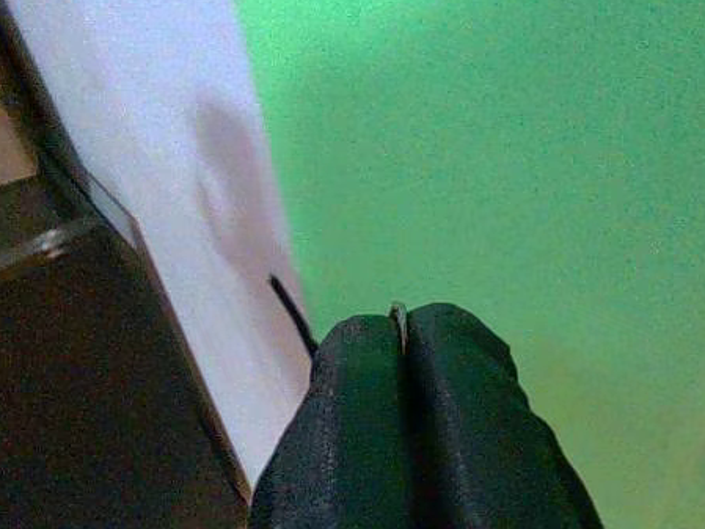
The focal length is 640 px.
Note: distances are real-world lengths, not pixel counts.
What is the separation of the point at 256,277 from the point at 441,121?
21.2 centimetres

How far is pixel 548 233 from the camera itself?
0.425 ft

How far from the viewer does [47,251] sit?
1.718 ft

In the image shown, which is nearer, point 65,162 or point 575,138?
point 575,138

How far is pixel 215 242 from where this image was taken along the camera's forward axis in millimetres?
373

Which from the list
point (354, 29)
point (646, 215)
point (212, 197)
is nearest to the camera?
point (646, 215)

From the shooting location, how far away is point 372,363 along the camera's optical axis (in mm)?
78

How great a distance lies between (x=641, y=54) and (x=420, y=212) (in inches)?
3.09

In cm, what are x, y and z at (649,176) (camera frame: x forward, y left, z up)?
(10.4, -4.9, 1.4)

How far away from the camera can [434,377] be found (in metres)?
0.08

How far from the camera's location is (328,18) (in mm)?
161

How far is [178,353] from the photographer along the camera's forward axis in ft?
2.18

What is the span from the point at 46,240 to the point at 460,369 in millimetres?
529

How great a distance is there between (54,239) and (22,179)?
134 mm

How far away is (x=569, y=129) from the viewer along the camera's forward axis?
4.45 inches

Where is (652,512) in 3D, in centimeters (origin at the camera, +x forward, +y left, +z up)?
(14.3, -6.8, -5.7)

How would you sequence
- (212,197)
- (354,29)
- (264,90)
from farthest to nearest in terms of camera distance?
(212,197) → (264,90) → (354,29)

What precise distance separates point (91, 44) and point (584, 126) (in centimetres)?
35.9

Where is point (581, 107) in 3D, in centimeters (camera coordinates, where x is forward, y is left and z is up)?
(10.8, -3.9, 2.7)

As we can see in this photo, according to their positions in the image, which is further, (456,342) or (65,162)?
(65,162)

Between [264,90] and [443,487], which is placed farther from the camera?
[264,90]

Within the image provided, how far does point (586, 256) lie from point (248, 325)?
31.3 centimetres

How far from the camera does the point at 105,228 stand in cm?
54.4
